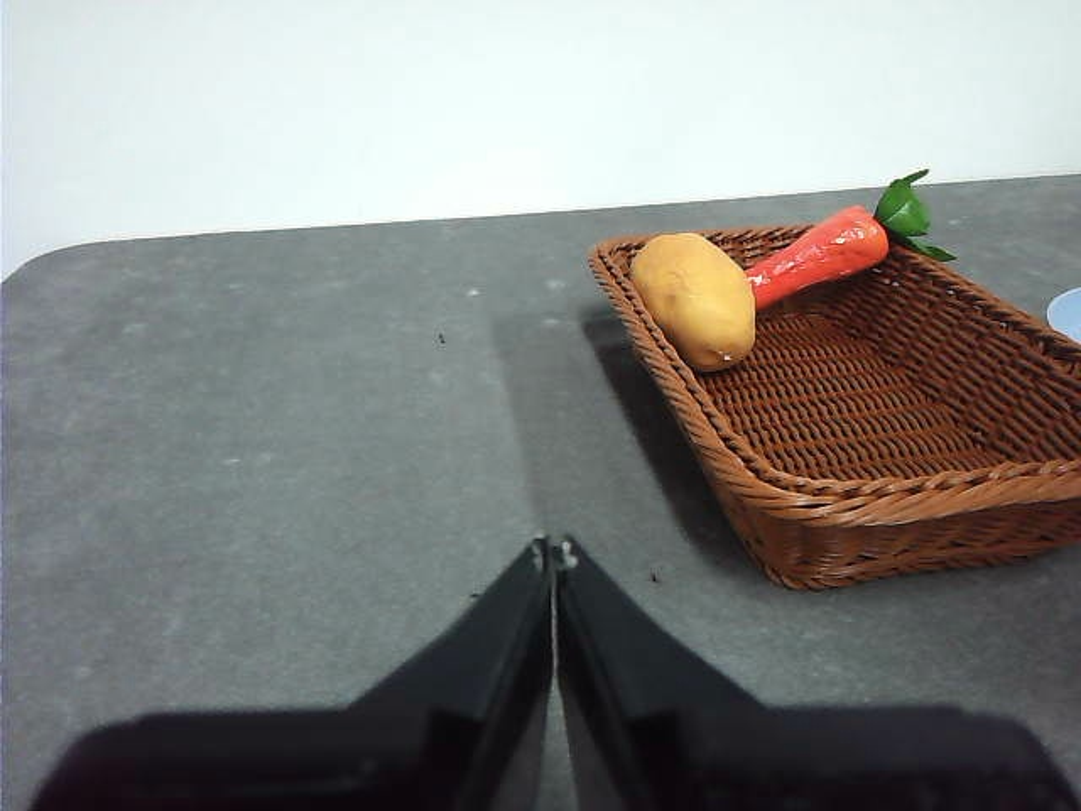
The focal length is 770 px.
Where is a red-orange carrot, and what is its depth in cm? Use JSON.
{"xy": [847, 244], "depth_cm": 46.1}
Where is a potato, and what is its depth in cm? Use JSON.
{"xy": [696, 294], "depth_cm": 40.5}
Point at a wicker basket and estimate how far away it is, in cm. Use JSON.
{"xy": [896, 429], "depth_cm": 38.6}
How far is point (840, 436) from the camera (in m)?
0.381
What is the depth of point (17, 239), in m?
0.678
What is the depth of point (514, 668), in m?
0.091
